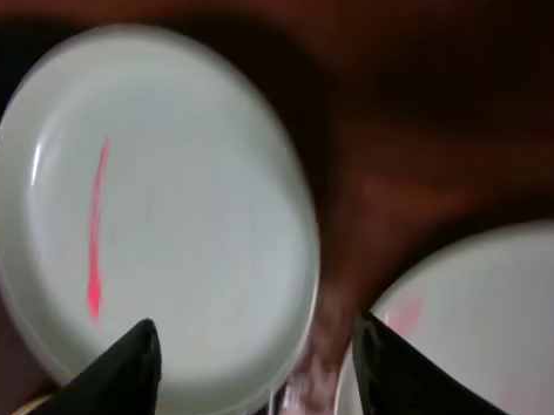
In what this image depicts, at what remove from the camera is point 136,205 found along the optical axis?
0.625 ft

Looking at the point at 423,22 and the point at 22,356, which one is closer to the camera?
the point at 423,22

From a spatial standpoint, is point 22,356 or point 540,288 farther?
point 22,356

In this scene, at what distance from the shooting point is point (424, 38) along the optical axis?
0.586 ft

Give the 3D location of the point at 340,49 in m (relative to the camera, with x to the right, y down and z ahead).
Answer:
(0.030, -0.076, 0.185)

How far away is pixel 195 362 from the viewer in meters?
0.192

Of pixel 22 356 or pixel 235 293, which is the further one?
pixel 22 356

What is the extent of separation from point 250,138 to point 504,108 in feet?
0.373

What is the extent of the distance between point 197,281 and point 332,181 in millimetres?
84

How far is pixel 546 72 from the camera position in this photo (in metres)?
0.172

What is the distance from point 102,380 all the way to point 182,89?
14.8 centimetres

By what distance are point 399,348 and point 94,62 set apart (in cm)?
18.7

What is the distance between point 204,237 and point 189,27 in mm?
110

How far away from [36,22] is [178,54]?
0.102m

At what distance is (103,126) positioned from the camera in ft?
0.618

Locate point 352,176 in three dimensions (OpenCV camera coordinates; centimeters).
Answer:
(3.6, -1.5, 18.9)

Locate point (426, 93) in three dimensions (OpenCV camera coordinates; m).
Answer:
(0.068, -0.053, 0.180)

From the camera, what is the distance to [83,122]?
0.622 feet

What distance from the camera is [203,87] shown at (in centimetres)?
18.3

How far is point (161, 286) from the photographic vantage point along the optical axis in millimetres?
194

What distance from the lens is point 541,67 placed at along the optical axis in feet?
0.565
